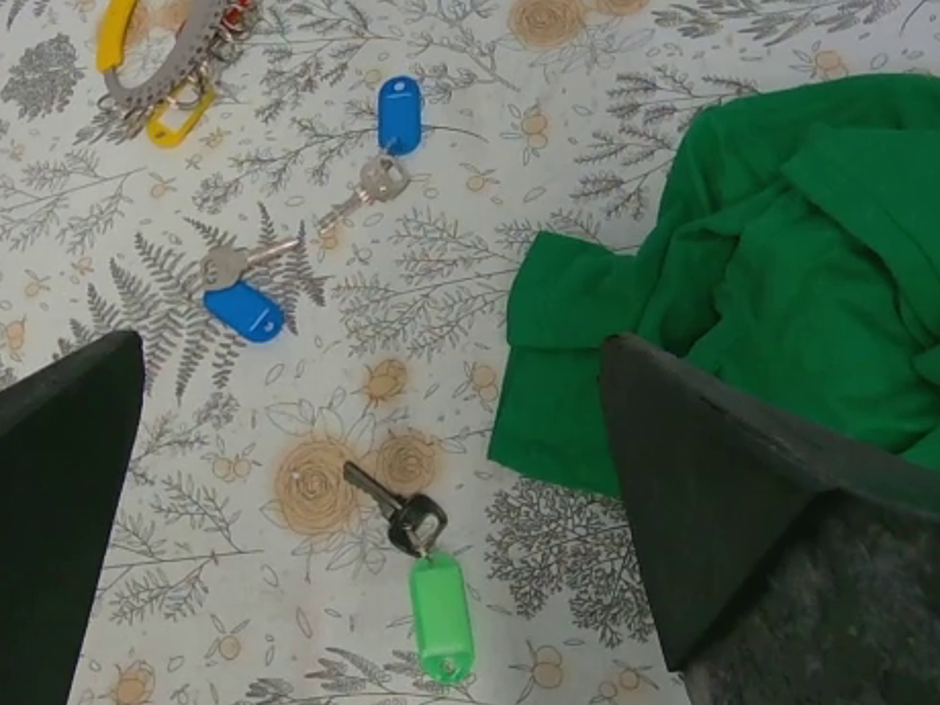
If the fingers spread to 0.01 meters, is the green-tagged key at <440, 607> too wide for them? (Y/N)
Y.

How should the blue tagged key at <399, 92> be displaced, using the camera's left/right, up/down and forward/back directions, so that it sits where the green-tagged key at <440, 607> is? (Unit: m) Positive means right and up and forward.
(0.013, -0.230, -0.100)

